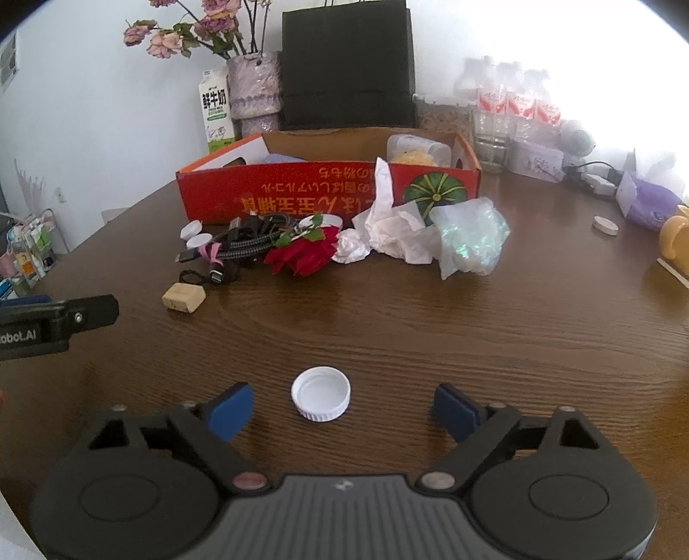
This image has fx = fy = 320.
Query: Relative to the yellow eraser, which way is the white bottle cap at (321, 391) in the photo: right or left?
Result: Right
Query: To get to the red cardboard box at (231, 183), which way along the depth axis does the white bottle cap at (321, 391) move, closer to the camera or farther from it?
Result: Farther
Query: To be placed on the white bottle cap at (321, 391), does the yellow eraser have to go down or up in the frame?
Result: Down
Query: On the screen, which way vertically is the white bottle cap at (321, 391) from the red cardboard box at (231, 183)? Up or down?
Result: Down
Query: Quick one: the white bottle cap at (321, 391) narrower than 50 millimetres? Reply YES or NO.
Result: YES
